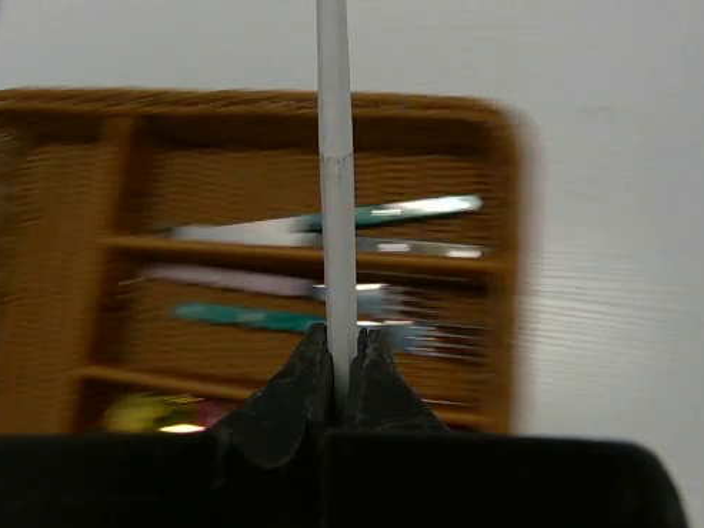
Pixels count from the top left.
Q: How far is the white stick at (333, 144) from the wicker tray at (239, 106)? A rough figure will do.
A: approximately 28 centimetres
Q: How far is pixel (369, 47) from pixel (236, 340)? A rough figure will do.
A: approximately 24 centimetres
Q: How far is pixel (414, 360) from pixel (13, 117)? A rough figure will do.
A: approximately 33 centimetres
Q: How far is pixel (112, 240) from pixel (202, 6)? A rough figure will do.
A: approximately 22 centimetres
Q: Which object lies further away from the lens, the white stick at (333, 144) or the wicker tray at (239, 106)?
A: the wicker tray
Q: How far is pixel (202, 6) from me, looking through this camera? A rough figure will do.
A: approximately 47 centimetres
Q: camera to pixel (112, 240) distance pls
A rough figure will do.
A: approximately 37 centimetres
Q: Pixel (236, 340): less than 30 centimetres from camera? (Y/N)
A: N
